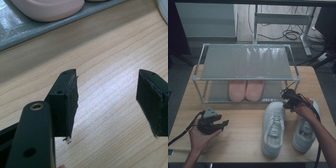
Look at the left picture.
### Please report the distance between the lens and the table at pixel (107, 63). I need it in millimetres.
Roughly 193 mm

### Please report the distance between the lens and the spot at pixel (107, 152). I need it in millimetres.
Roughly 142 mm

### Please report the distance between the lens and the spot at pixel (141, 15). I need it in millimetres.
Roughly 244 mm

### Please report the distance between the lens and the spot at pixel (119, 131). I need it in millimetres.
Roughly 152 mm

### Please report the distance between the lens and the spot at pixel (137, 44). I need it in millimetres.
Roughly 212 mm

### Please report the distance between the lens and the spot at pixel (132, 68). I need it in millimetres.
Roughly 191 mm

